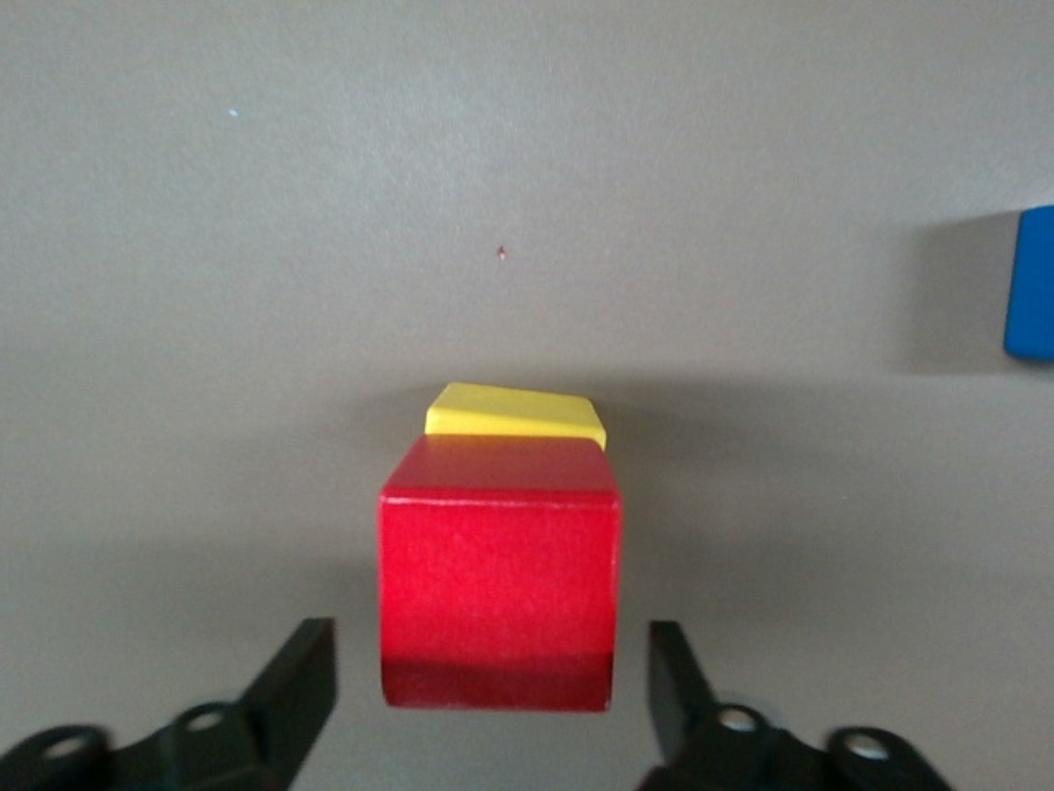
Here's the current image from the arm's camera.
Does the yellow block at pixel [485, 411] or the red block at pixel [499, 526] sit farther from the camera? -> yellow block
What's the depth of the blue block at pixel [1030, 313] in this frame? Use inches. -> 8.1
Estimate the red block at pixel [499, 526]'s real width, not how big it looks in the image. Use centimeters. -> 4.9
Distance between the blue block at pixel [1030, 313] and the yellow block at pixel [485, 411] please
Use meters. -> 0.180
